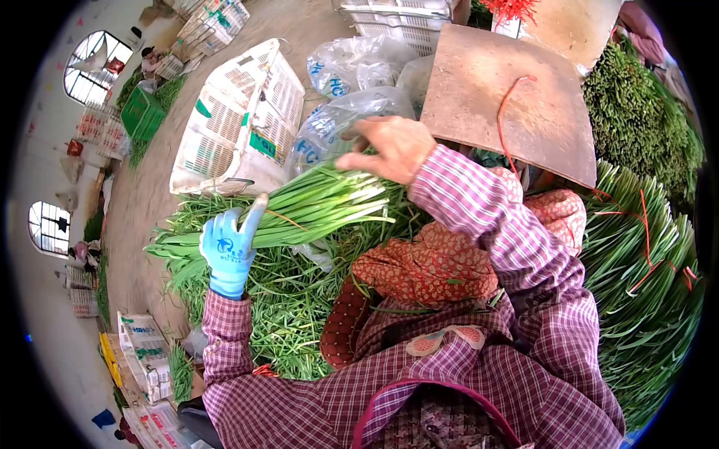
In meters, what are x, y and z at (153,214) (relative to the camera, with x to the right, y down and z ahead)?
(-1.818, -0.041, 1.386)

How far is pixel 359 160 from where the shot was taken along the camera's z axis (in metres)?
0.26

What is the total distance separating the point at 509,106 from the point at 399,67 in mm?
629

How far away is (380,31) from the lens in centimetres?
71.0

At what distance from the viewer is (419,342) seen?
0.27 meters

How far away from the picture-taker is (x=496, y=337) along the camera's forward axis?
10.47 inches

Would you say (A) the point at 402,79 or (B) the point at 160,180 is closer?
(A) the point at 402,79

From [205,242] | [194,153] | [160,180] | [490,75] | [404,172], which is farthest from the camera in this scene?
[160,180]

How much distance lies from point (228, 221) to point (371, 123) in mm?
228

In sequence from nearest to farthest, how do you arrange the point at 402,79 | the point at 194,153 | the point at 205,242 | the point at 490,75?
the point at 205,242 < the point at 490,75 < the point at 402,79 < the point at 194,153

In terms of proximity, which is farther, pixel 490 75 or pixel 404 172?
pixel 490 75

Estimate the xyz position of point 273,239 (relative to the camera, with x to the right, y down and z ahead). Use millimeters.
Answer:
(-124, 29, 306)

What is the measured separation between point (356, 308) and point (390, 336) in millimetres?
134

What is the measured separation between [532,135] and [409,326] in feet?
1.47

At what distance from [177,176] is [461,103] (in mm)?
1030

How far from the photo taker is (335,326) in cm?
45.7

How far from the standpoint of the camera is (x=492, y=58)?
0.40m

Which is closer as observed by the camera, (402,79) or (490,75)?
(490,75)

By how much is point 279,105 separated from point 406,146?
30.42 inches

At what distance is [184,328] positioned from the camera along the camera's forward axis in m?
1.01

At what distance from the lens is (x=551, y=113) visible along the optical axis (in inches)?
13.40

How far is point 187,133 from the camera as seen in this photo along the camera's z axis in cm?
75.0

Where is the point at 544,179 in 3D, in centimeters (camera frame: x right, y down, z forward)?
(67.7, -14.9, 64.5)
